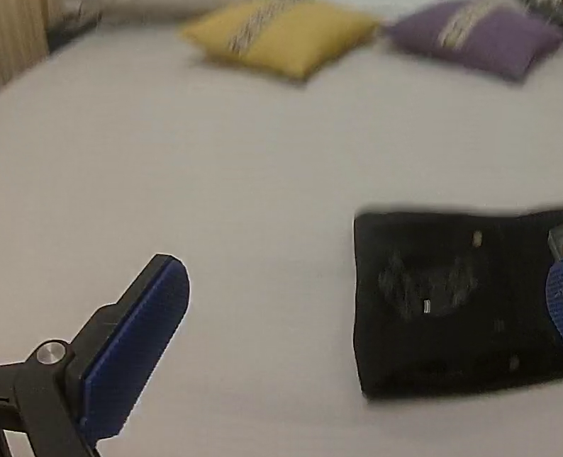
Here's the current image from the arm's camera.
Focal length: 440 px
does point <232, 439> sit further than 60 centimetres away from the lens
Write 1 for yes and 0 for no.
0
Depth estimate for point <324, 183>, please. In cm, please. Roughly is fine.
Its depth is about 72 centimetres.
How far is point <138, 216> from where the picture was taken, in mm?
704 millimetres from the camera.
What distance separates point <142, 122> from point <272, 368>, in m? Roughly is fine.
Close to 0.72 metres.
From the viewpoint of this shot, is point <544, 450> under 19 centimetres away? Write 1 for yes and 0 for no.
0
